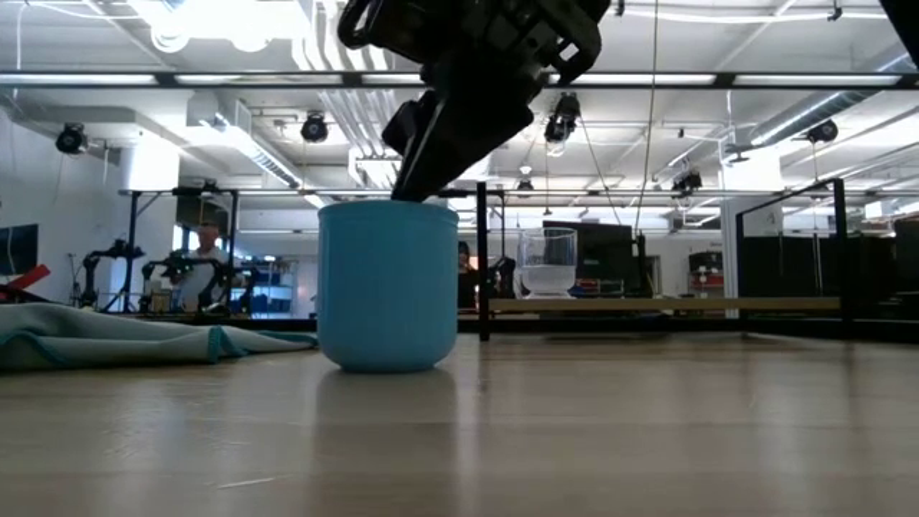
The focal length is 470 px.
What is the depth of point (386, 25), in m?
0.280
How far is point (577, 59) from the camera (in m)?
0.229
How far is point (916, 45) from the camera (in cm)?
37.7
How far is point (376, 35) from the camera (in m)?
0.290
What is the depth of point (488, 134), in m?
0.257
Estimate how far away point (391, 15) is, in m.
0.272
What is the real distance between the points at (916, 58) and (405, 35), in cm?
41.8
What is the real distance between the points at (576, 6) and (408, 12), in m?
0.102
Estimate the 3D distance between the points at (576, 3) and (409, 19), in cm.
10.4
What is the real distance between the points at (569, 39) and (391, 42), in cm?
12.9
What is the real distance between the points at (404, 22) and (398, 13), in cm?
0.7
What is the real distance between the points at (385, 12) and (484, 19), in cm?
5.7
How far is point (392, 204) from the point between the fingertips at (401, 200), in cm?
1.1
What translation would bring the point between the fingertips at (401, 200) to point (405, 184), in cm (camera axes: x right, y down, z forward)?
0.4, -0.7, -1.4
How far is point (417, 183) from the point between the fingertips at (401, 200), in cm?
1.7
